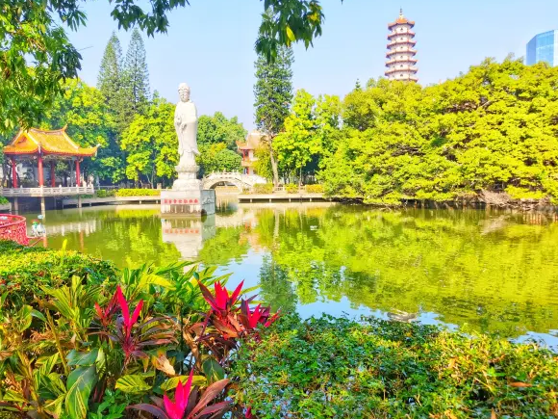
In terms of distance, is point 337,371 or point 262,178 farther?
point 262,178

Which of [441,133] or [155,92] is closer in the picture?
[441,133]

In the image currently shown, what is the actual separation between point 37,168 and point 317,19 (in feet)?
109

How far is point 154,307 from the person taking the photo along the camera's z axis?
254 cm

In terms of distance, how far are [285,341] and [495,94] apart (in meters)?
23.0

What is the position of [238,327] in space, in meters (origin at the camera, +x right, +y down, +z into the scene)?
(-0.21, 0.61, 2.27)

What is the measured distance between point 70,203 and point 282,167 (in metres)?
15.0

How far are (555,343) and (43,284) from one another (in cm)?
533

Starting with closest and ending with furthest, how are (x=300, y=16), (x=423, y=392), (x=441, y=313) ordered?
(x=423, y=392)
(x=300, y=16)
(x=441, y=313)

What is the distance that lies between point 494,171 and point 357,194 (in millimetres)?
8203

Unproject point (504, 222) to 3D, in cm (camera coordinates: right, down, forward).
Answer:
(847, 47, 1667)

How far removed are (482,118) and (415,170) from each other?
12.8 feet

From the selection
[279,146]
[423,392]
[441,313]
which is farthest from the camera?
[279,146]

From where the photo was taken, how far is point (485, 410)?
4.76 ft

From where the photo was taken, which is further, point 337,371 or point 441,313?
point 441,313

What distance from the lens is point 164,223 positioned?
730 inches

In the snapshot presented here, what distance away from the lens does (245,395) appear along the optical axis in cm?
171

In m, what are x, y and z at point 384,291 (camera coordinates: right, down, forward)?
(1.76, 1.37, 7.37)

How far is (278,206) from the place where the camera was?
27.6 m

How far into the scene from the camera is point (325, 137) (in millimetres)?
31442

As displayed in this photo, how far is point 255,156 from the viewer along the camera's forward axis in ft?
136

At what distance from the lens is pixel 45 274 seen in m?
2.91

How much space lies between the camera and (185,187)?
21.7 m
